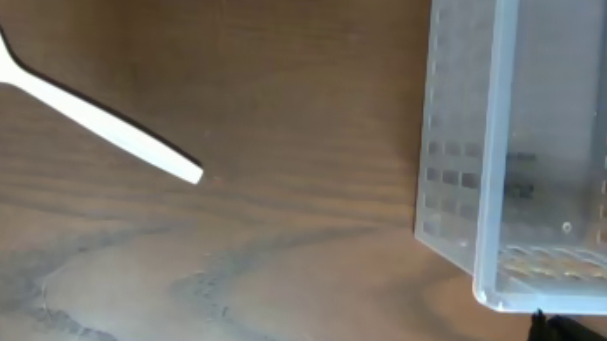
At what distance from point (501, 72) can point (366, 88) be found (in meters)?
0.087

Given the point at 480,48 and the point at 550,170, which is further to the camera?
the point at 550,170

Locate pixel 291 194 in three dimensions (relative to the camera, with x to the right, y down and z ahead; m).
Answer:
(-0.007, 0.012, 0.292)

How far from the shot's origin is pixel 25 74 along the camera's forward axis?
0.257 meters

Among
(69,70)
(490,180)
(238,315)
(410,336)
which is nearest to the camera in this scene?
(490,180)

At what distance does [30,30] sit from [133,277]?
5.08 inches

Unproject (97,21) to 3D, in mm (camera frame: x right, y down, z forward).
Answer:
(-100, -72, 264)

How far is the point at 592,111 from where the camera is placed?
12.95 inches

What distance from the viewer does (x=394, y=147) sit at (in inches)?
11.97

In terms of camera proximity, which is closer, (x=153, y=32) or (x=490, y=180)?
(x=490, y=180)

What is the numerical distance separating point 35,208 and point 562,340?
9.48 inches

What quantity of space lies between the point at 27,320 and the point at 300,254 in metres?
0.137

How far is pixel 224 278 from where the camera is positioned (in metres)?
0.287

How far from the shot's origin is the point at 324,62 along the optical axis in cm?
29.2

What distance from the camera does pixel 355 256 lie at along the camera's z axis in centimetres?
30.3

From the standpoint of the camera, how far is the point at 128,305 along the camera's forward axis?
27.7cm

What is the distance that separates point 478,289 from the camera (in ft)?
0.731
